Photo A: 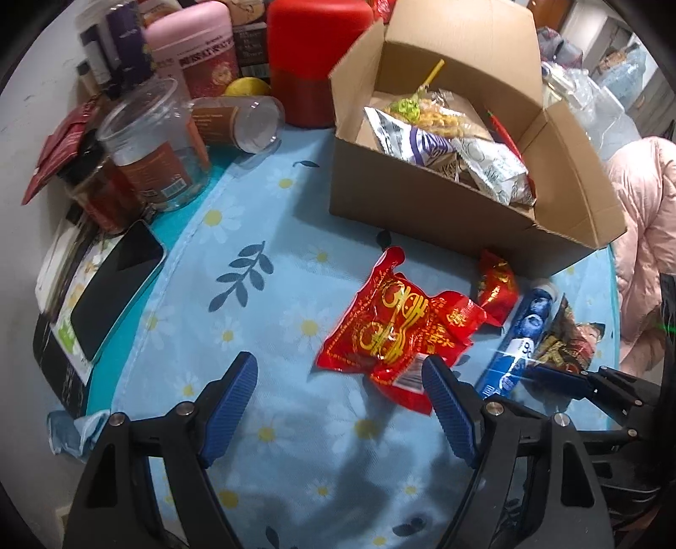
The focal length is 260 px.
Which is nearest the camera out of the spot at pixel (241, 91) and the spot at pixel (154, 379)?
The spot at pixel (154, 379).

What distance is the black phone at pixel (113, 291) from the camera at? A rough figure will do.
176 mm.

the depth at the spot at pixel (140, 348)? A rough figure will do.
164 mm.

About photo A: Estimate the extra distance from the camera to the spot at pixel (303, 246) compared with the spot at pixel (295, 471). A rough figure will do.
56 mm.

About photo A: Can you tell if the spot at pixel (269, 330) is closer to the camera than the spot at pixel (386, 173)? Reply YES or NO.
NO.

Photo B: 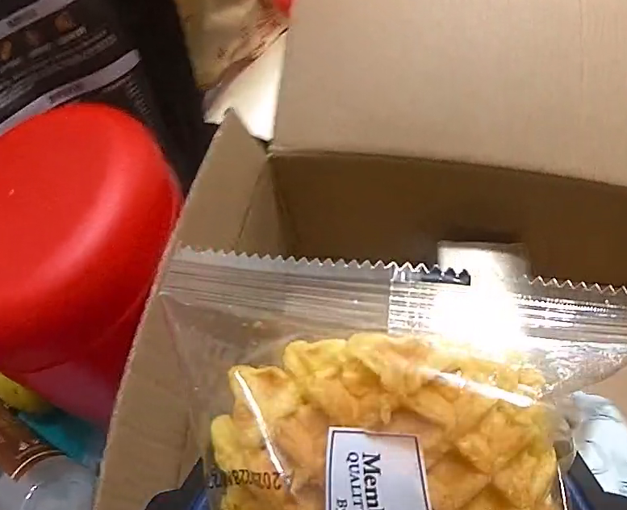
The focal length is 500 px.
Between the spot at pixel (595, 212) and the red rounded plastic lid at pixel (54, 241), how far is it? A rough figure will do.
222 mm.

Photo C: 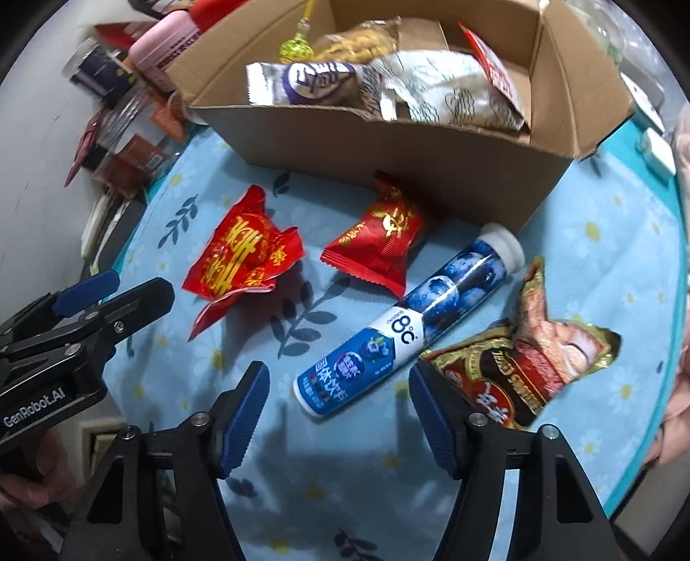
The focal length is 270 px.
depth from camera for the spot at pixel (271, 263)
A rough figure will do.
146 mm.

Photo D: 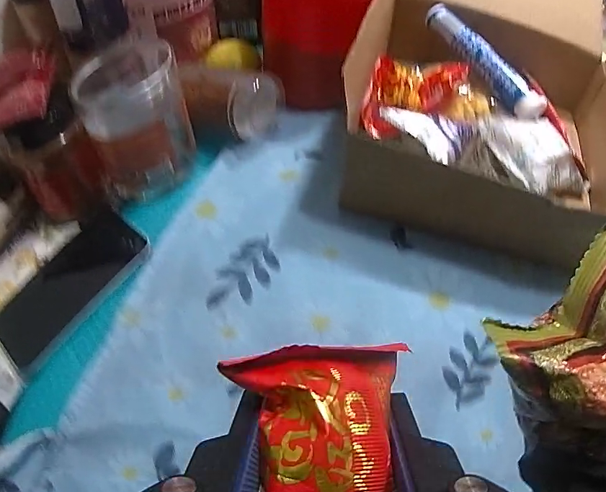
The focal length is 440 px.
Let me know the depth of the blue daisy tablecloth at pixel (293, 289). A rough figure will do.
310 mm.

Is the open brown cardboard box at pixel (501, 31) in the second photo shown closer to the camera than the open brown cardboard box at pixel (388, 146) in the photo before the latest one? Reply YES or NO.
NO.

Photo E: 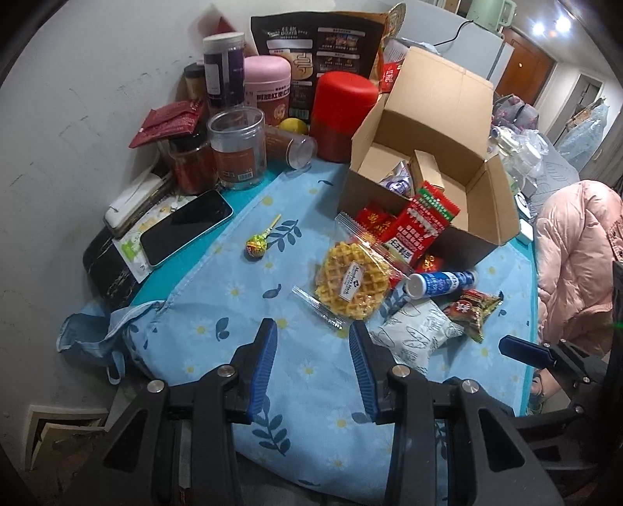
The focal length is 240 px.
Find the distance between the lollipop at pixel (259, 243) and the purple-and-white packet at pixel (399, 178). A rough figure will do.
232 mm.

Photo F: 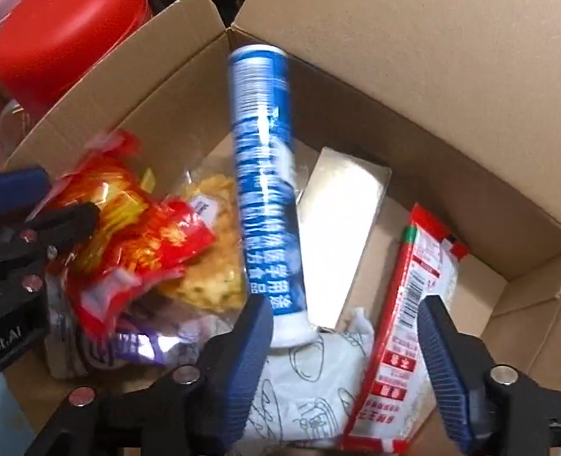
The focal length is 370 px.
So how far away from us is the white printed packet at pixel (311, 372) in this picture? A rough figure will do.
165 mm.

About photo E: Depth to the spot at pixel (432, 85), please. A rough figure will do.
355 mm.

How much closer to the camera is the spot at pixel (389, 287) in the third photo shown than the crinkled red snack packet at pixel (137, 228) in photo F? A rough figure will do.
31 mm.

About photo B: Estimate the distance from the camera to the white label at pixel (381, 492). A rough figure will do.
79 mm.

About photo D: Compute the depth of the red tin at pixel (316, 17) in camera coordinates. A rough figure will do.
327 mm.

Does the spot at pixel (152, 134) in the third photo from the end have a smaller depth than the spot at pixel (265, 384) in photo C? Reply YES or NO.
NO.

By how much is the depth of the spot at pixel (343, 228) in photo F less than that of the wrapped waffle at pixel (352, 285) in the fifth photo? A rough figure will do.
54 mm.

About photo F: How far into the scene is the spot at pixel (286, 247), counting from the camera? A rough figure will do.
163 mm.

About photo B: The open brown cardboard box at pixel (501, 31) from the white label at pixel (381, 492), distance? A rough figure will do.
202 mm.

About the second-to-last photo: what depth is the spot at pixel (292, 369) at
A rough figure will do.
239 mm.

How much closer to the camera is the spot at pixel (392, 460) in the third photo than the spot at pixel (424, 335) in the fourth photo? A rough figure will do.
156 mm.

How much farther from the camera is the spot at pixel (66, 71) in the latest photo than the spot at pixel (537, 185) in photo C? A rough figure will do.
63 mm.

